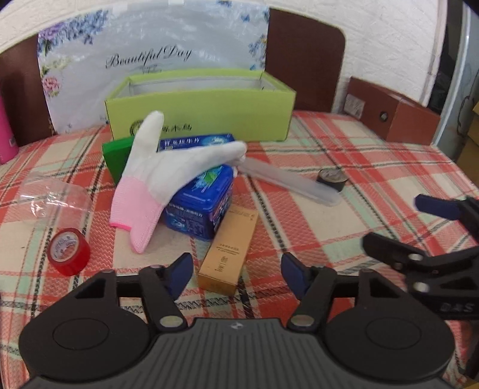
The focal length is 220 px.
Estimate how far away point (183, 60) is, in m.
0.360
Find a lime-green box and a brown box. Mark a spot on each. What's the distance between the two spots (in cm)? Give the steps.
Lime-green box: pixel (248, 104), depth ≈ 29.8 cm
Brown box: pixel (218, 274), depth ≈ 15.8 cm
Gap in the image plane ≈ 19.6 cm
Depth gap = 29.8 − 15.8 = 14.0 cm
Total distance = √(gap in the image plane² + depth gap²) = √(19.6² + 14.0²) = 24.1 cm
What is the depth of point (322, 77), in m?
0.452
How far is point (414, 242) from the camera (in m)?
0.225
